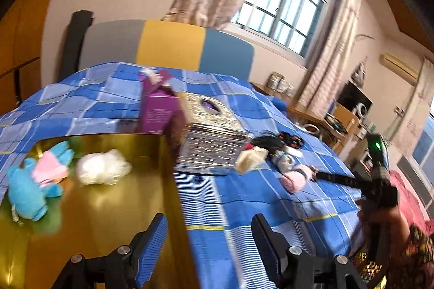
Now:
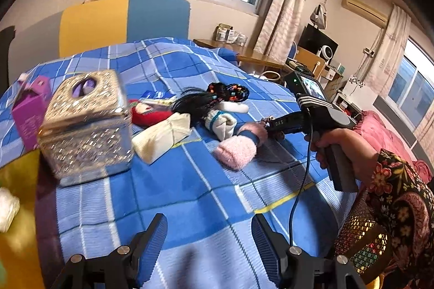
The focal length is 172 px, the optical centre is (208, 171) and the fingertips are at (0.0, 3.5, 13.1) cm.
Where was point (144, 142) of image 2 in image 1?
[240, 160]
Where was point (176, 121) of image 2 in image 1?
[259, 152]
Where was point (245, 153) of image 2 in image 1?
[300, 183]
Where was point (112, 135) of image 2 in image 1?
[235, 148]
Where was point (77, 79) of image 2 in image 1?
[199, 98]
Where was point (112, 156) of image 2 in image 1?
[226, 162]
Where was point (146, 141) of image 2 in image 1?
[242, 159]
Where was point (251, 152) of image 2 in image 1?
[302, 184]
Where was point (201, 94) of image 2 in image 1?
[274, 138]
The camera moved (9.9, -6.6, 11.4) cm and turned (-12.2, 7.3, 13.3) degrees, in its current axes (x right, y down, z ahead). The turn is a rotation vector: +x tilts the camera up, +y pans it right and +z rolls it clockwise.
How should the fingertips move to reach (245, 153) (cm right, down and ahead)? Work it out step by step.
Match in image 1: (300, 183)
Lens distortion: too large to triangulate
Depth by eye: about 25.7 cm
Right of the camera = (x - centre x) * depth / focal length = (245 - 208) * 25.7 / 172 = 5.5 cm
Down from the camera = (y - centre y) * depth / focal length = (153 - 171) * 25.7 / 172 = -2.7 cm
From the fingertips = (right, down, depth) - fingertips = (5.5, -2.7, 25.7) - (0.0, 3.5, 13.1) = (5.5, -6.2, 12.6) cm
Between the fingers? no
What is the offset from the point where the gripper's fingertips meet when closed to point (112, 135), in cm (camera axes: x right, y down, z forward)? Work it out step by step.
Match in image 1: (235, 148)
Lens distortion: too large to triangulate
Depth by eye: about 16.7 cm
Right of the camera: about -10.7 cm
Down from the camera: about -4.0 cm
From the fingertips = (right, down, depth) - fingertips = (-10.7, -4.0, 16.7) - (0.0, 3.5, 13.1) = (-10.7, -7.5, 3.6) cm
Between the fingers? no
